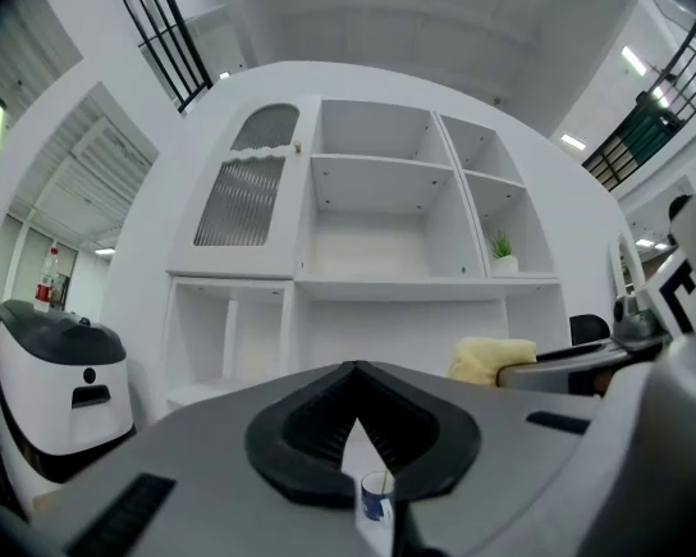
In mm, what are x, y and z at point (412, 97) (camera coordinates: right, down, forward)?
(425, -1181, 927)

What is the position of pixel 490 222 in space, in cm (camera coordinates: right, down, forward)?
(56.8, -21.6, 64.3)

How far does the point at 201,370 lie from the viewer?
16.12 inches

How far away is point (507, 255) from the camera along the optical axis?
41.3 centimetres

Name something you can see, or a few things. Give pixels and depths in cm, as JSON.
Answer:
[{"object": "cloth", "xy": [494, 356], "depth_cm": 13.7}]

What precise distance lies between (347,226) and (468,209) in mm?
387

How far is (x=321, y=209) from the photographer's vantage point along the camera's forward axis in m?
0.65

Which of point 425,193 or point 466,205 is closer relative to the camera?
point 466,205

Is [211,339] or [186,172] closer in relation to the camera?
[211,339]

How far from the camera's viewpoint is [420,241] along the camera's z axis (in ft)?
2.14

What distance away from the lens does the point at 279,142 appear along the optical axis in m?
0.43

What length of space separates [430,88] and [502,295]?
1544 mm

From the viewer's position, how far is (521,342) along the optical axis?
130 mm

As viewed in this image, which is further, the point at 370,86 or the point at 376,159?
the point at 370,86

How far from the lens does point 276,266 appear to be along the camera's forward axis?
0.34m

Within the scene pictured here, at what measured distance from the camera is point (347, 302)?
24.29 inches

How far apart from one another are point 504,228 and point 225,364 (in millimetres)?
1055

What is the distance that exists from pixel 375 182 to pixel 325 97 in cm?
38.6
